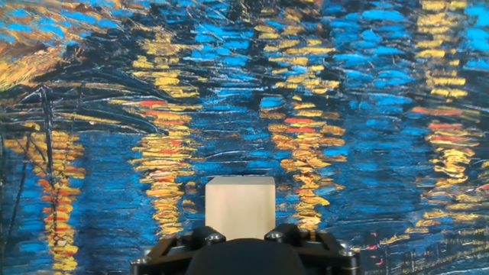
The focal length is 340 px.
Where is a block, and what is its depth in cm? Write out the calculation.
Location: (240, 195)
Edge pixels: (205, 208), (274, 208)
Span in pixels = 274 - 205 = 69 px
Physical span ≈ 5.7 cm
Depth = focal length × physical span / span in pixels = 340 × 5.7 / 69 = 28.1 cm
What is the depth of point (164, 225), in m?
0.35
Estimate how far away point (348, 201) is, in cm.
34.0
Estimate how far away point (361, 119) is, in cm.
33.9
